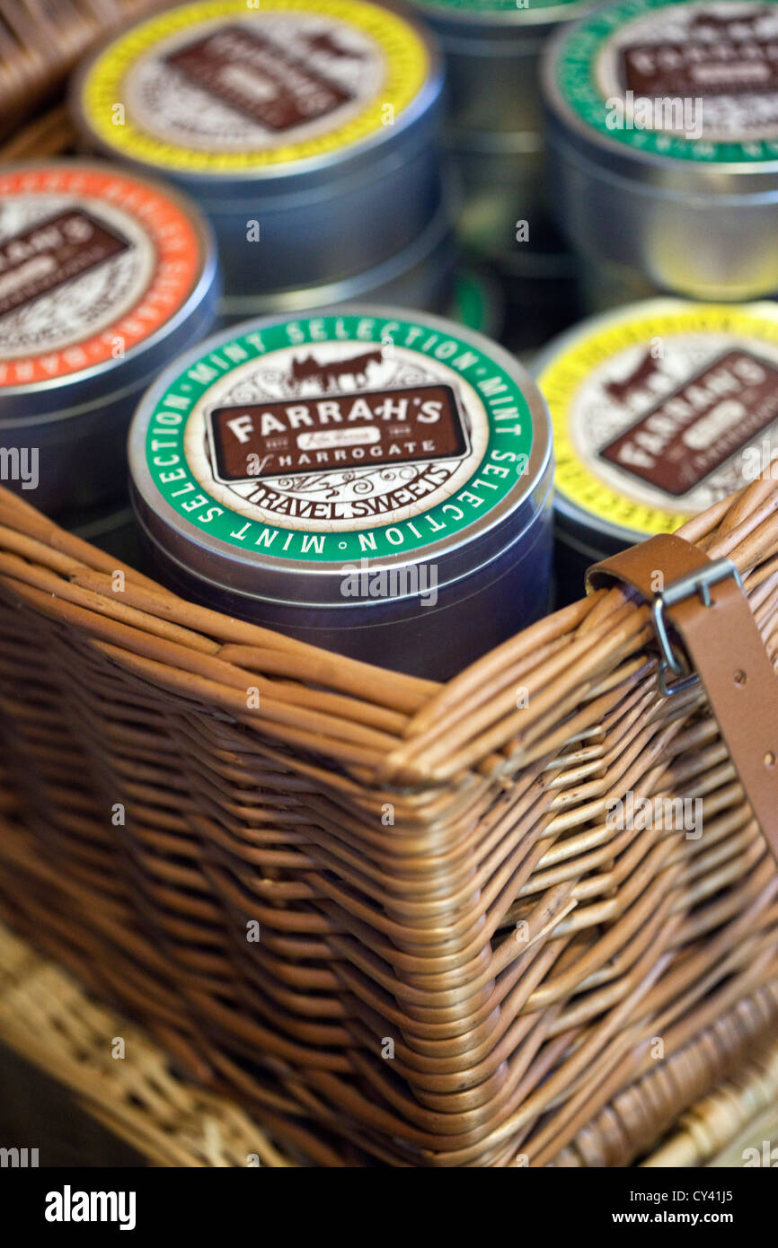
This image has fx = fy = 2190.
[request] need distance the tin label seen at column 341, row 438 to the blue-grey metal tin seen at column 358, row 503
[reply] 2.2 cm
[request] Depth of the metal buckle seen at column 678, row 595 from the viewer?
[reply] 46.3 cm
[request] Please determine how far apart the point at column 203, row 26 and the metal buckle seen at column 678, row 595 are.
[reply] 29.6 cm
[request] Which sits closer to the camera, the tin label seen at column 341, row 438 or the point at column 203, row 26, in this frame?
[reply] the tin label seen at column 341, row 438
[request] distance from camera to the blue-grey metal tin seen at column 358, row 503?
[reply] 50.7 cm
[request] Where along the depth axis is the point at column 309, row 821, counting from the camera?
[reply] 47.4 cm
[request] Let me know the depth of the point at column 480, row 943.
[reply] 46.8 cm
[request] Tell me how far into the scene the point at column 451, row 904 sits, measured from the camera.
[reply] 45.7 cm
